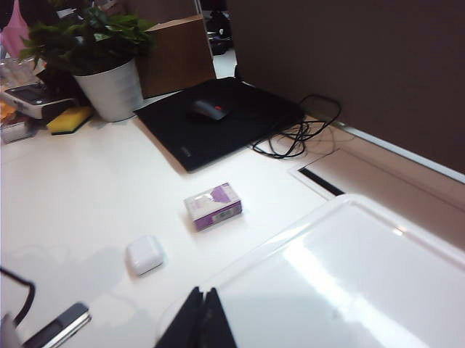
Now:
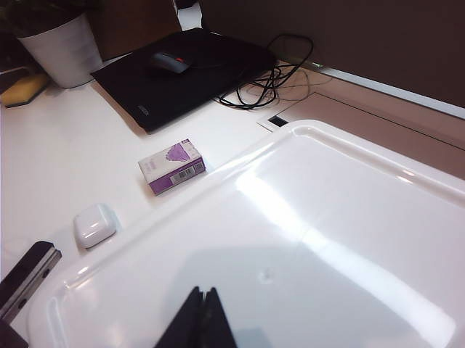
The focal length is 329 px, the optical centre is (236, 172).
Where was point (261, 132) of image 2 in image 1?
[292, 183]
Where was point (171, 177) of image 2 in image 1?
[213, 216]
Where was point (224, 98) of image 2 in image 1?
[257, 146]
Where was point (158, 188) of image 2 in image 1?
[200, 225]
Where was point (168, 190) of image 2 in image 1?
[209, 227]
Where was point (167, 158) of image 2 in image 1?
[210, 199]
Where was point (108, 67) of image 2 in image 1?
[150, 107]
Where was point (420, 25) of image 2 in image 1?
[438, 107]
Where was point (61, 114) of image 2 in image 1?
[106, 146]
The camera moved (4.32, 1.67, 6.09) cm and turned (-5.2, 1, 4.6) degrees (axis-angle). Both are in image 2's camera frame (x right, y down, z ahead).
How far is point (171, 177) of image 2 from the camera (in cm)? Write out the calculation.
In image 1: (213, 216)
Lens distortion: small
Corrected for the turn = (213, 216) rotated by (5.2, -1, -4.6) degrees = (210, 188)
Parallax in x = 210 − 171 = 39 px
Pixels from centre = 210 − 236 = -26 px
Depth = (focal length × move right − pixels from centre × move ahead) / parallax = (329 × 4.32 − (-26) × 6.09) / 39 = (1421.28 − (-158.34)) / 39 = 1579.62 / 39 = 40.5 cm
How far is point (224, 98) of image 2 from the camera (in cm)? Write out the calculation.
In image 1: (257, 146)
Lens distortion: small
Corrected for the turn = (257, 146) rotated by (5.2, -1, -4.6) degrees = (248, 114)
Parallax in x = 248 − 224 = 24 px
Pixels from centre = 248 − 236 = 12 px
Depth = (focal length × move right − pixels from centre × move ahead) / parallax = (329 × 4.32 − 12 × 6.09) / 24 = (1421.28 − 73.08) / 24 = 1348.2 / 24 = 56.2 cm
